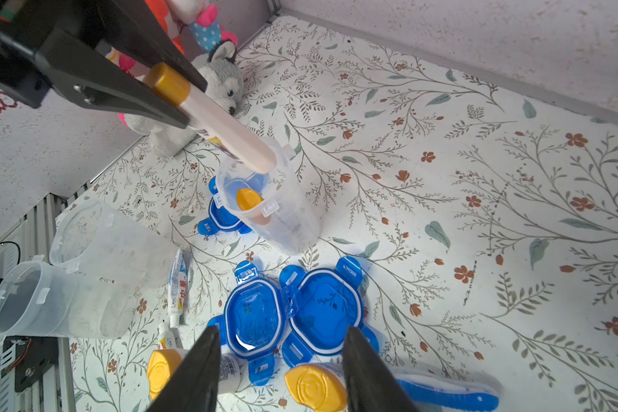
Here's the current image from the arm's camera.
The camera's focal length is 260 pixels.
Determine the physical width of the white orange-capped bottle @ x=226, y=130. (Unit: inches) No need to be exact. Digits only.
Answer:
1
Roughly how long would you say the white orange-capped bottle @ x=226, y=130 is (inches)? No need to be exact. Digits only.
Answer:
4
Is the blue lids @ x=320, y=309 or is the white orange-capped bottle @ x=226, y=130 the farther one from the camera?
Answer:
blue lids
